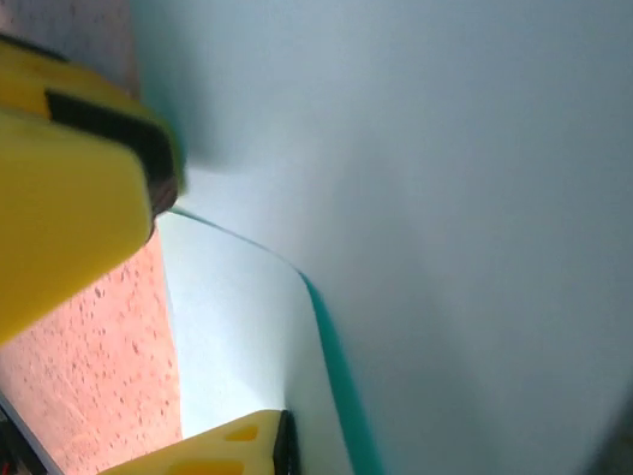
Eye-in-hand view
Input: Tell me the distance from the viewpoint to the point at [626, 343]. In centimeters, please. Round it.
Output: 5 cm.
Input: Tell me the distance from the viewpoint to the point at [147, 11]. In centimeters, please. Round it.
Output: 9 cm.
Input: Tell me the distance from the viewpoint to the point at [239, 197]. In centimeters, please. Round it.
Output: 9 cm.
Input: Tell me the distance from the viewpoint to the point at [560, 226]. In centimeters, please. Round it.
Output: 5 cm.
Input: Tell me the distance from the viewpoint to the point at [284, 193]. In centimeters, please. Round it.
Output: 8 cm.
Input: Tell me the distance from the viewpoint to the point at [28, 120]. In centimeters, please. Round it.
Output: 6 cm.
